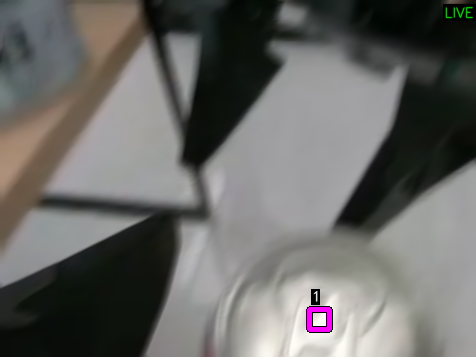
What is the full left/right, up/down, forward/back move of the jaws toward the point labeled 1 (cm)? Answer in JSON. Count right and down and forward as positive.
{"right_cm": -0.2, "down_cm": 3.4, "forward_cm": 0.7}
